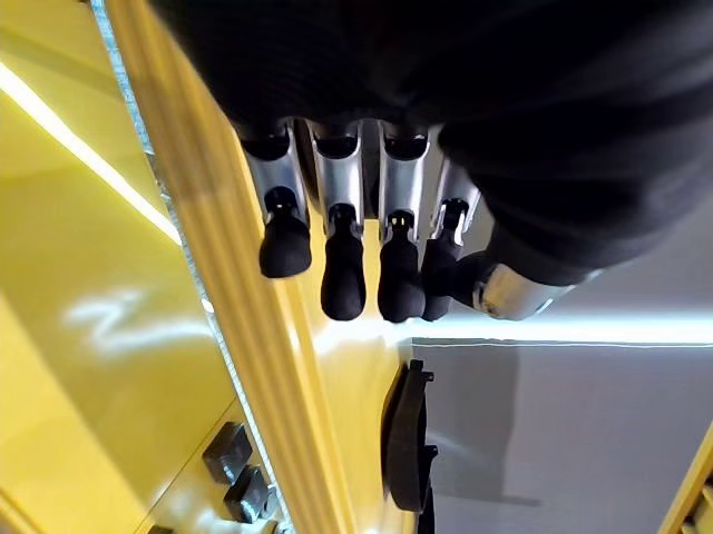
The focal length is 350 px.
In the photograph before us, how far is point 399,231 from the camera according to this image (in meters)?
0.151

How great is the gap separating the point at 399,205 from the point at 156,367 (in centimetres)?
65.9

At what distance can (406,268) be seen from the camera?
141 millimetres

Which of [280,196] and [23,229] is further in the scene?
[23,229]

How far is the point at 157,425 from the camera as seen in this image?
643mm

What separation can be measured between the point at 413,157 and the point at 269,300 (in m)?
0.136

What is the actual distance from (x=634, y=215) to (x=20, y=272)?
605mm

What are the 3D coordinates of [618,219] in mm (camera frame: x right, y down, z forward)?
(55, -15, 76)

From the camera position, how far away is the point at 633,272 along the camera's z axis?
0.884 metres

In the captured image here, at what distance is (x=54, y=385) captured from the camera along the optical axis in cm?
47.1

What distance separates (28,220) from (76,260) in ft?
0.256

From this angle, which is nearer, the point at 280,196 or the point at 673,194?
the point at 673,194

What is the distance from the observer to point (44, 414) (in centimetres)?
45.8

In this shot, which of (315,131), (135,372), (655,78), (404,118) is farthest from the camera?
(135,372)

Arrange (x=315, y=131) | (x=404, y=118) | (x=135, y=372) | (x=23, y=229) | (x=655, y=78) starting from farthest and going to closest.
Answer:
(x=135, y=372), (x=23, y=229), (x=315, y=131), (x=404, y=118), (x=655, y=78)

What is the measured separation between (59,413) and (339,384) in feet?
1.484

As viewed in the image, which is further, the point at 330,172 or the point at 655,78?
the point at 330,172

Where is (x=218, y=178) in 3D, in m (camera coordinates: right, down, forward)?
(-0.086, -0.065, 0.209)

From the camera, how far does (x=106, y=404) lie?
547 mm

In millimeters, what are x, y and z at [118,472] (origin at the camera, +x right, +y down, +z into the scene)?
(-393, 299, 563)

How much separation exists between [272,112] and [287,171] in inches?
1.61

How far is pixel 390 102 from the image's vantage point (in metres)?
0.064

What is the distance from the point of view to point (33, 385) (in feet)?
1.465
